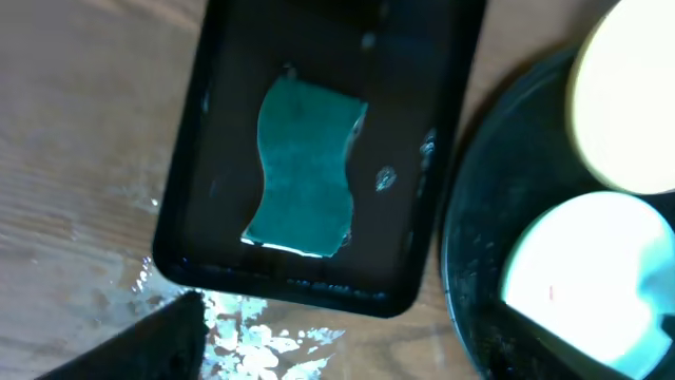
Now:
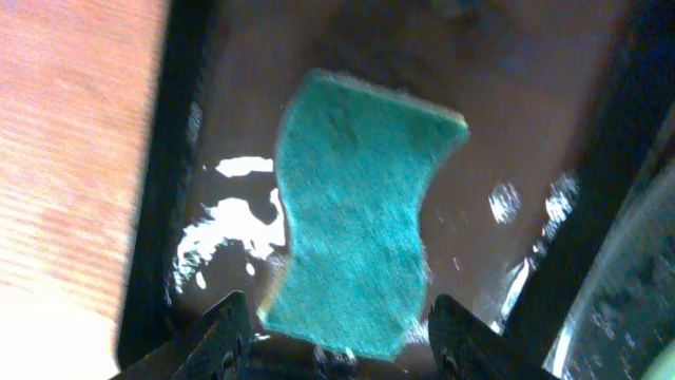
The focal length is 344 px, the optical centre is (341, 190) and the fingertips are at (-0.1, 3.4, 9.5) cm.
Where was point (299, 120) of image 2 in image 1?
[271, 104]
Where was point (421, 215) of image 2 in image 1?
[346, 166]
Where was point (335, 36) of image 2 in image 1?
[293, 57]
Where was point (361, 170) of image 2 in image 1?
[309, 133]
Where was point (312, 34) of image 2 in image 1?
[280, 56]
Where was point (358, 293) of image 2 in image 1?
[309, 212]
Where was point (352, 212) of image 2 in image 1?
[304, 160]
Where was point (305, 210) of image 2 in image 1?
[275, 159]
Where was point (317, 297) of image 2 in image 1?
[282, 215]
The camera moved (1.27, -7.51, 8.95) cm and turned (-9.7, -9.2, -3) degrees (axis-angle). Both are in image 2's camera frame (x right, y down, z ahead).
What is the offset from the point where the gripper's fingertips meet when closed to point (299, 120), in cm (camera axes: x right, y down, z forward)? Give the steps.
Match in image 1: (271, 104)
Lens distortion: small
With the camera's turn undone = (271, 104) rotated by (9.7, 9.2, 3) degrees = (331, 39)
Disparity in y = 39 - 120 = -81 px
Pixels from centre = 39 - 190 = -151 px
Depth = (focal length * move down - pixels from centre * move ahead) / disparity = (344 * (-7.51) - (-151) * 8.95) / (-81) = (-2583.44 - (-1351.45)) / (-81) = -1231.99 / (-81) = 15.2 cm
Right of the camera = (x - centre x) * depth / focal length = (299 - 341) * 15.2 / 344 = -1.9 cm
Down from the camera = (y - centre y) * depth / focal length = (120 - 190) * 15.2 / 344 = -3.1 cm
From the fingertips = (right, down, depth) - fingertips = (-1.9, -3.1, 15.2) - (-0.1, 3.4, 9.5) = (-1.8, -6.5, 5.7) cm
Would closing now pinch that exact spot? no
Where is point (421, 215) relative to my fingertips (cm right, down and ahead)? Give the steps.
Match in image 1: (346, 166)
Lens distortion: small
With the camera's turn undone = (346, 166) rotated by (9.7, 9.2, 3) degrees = (406, 107)
Disparity in y = 107 - 215 = -108 px
Pixels from centre = 107 - 190 = -83 px
Depth = (focal length * move down - pixels from centre * move ahead) / disparity = (344 * (-7.51) - (-83) * 8.95) / (-108) = (-2583.44 - (-742.85)) / (-108) = -1840.59 / (-108) = 17.0 cm
Right of the camera = (x - centre x) * depth / focal length = (421 - 341) * 17.0 / 344 = 4.0 cm
Down from the camera = (y - centre y) * depth / focal length = (215 - 190) * 17.0 / 344 = 1.2 cm
From the fingertips = (right, down, depth) - fingertips = (4.0, 1.2, 17.0) - (-0.1, 3.4, 9.5) = (4.1, -2.2, 7.5) cm
Would closing now pinch that exact spot? no
